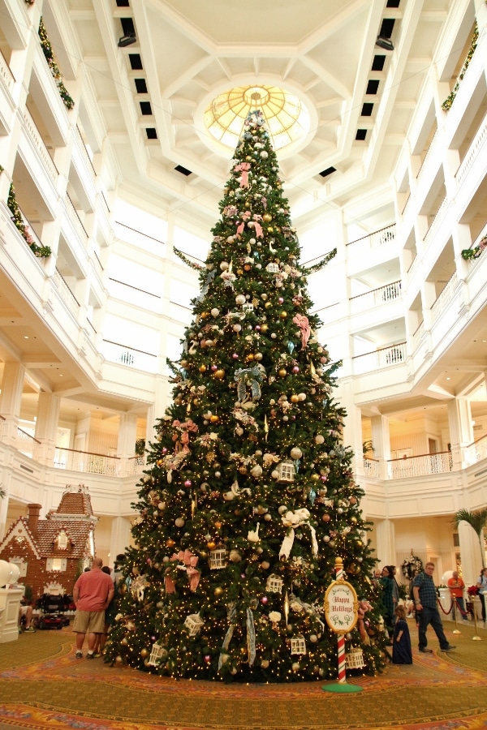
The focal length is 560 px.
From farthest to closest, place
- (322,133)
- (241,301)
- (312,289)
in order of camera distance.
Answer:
(312,289)
(322,133)
(241,301)

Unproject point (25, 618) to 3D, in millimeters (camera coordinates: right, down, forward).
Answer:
(-4243, 4938, 10875)

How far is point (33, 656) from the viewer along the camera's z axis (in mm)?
7398

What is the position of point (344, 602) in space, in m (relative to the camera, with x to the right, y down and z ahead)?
(1.02, 2.41, 5.66)

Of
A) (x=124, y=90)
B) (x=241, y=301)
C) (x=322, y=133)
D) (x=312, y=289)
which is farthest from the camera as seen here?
(x=312, y=289)

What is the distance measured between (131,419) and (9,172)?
1246cm

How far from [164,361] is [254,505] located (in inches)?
608

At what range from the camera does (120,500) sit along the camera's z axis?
20.9 metres

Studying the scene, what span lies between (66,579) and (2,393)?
5.74 meters

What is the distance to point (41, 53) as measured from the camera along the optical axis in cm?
1307

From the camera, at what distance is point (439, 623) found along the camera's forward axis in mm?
8258

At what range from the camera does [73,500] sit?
14.9 m

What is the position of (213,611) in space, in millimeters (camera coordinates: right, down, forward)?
(-311, 2589, 5871)

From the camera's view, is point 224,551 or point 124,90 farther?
point 124,90

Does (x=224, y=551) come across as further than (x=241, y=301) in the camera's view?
No

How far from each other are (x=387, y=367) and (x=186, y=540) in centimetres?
1494

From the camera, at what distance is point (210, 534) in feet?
20.5

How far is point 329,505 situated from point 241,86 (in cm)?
1620

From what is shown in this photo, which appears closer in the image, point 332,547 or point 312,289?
point 332,547

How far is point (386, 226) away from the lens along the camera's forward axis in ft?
72.0

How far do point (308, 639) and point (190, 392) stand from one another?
3.17m

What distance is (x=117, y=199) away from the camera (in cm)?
2200

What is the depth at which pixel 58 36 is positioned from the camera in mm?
14906
